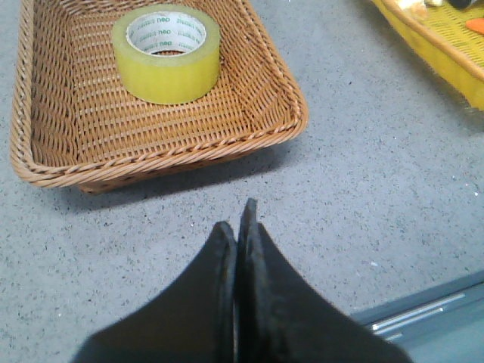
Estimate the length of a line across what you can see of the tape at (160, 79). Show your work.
Physical size ~ 10.2 cm
Edge pixels: (115, 54), (218, 54)
Size in pixels = 218 - 115 = 103 px
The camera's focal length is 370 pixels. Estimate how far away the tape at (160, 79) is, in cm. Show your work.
Distance = focal length * physical size / size in pixels = 370 * 10.2 / 103 = 36.6 cm
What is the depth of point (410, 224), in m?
0.338
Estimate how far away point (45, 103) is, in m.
0.344
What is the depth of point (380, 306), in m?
0.293
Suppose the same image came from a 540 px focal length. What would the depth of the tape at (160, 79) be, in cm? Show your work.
Distance = focal length * physical size / size in pixels = 540 * 10.2 / 103 = 53.5 cm
